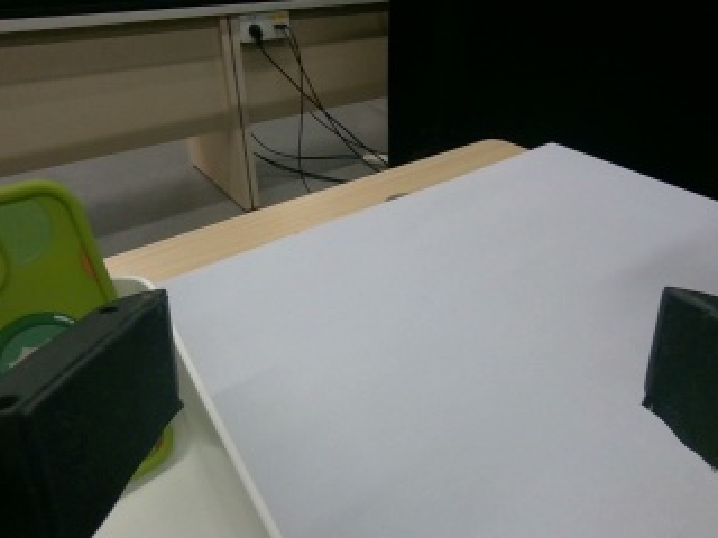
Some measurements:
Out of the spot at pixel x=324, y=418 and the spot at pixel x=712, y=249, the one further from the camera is the spot at pixel x=712, y=249.
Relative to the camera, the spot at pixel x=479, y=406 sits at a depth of 29.4 cm.
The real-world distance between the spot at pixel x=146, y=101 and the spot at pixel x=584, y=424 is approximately 156.7 cm.
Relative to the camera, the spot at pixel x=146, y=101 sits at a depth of 150.0 cm.
